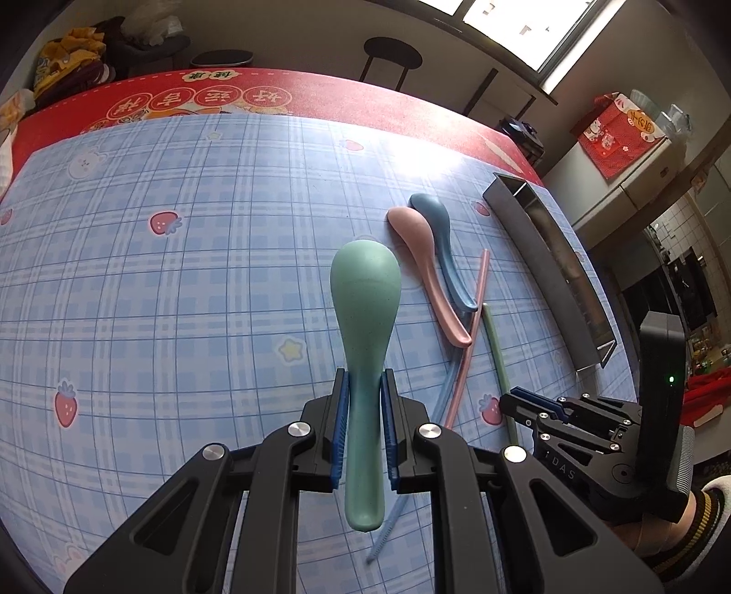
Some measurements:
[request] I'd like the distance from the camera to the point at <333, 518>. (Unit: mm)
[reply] Approx. 128 millimetres
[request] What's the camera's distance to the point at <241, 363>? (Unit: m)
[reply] Approx. 0.154 metres
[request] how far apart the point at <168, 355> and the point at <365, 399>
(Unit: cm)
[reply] Approx. 12.2 centimetres
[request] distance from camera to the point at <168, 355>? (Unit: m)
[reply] Approx. 0.138 metres
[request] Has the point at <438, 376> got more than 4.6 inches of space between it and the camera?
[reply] Yep
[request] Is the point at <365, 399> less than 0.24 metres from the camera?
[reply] Yep
